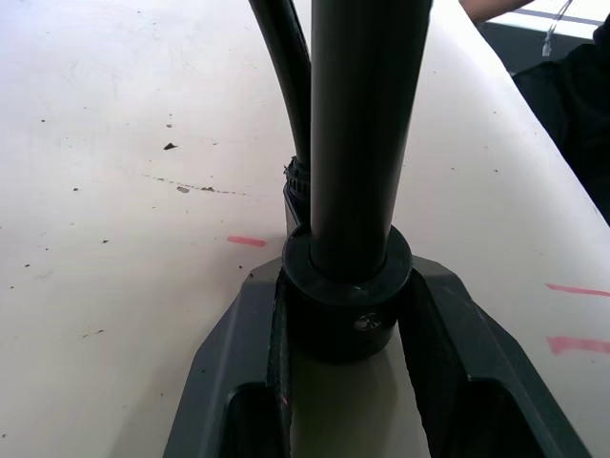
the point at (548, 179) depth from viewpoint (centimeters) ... 15
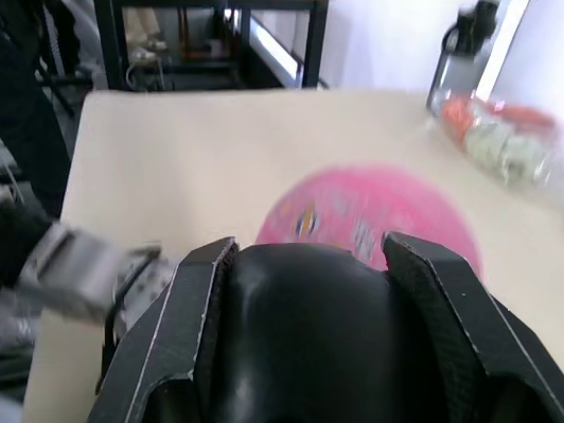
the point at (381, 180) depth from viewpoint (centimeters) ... 29
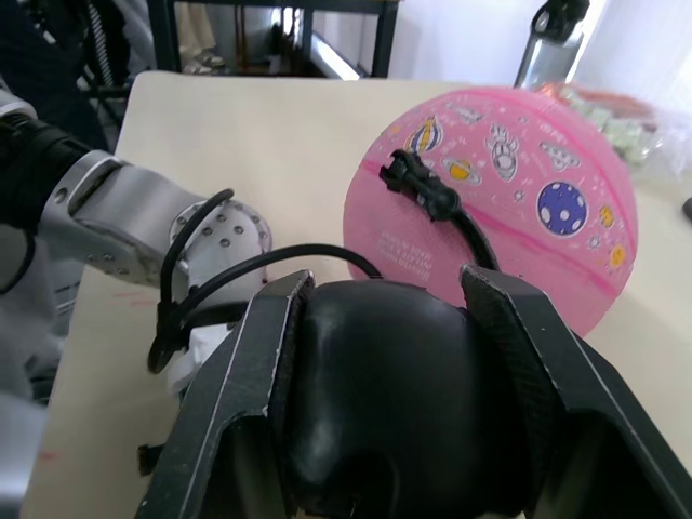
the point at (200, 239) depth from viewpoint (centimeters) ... 23
